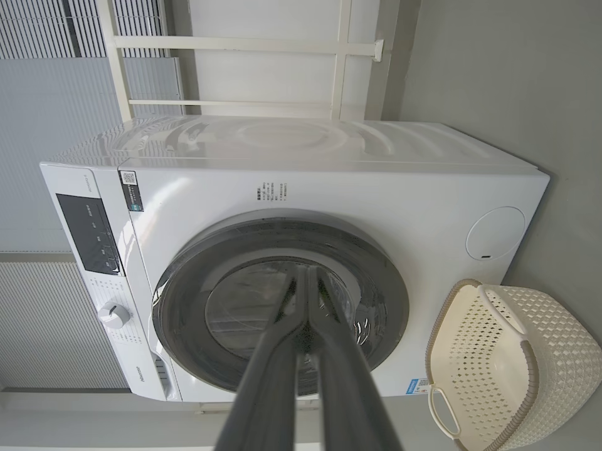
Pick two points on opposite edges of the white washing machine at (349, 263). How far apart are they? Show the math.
Physical size ≈ 73.4 cm
Edges: (76, 255), (507, 268)
Size in the image = √((507 - 76)² + (268 - 255)²) = 431 px
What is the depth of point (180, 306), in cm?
51.5
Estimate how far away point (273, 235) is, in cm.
43.9
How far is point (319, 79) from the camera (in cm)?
111.6
